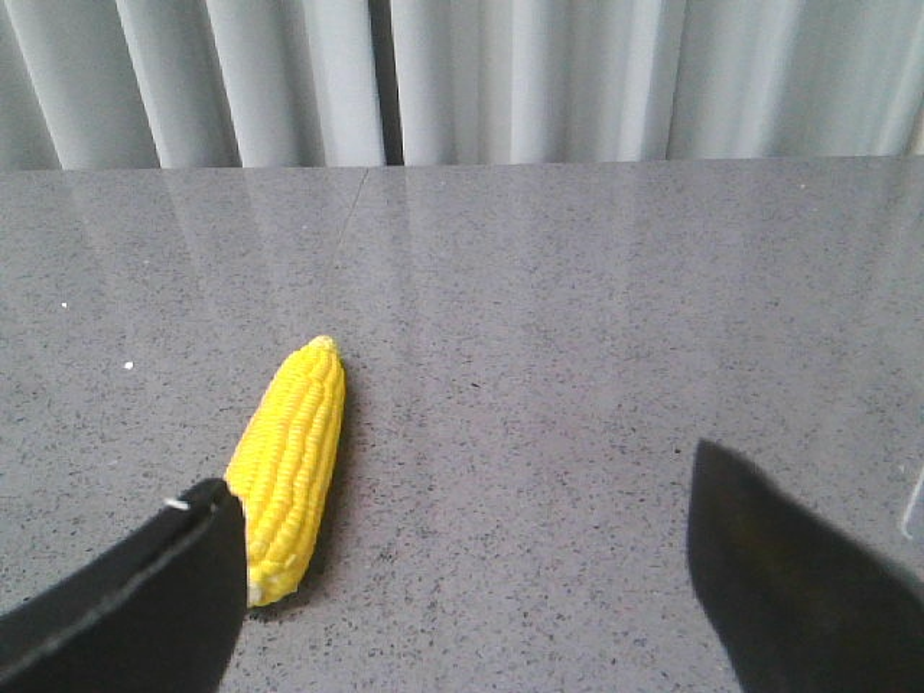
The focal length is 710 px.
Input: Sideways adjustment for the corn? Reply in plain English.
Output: 81 millimeters to the left, more or less.
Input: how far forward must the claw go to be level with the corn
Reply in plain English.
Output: It's 190 millimeters.
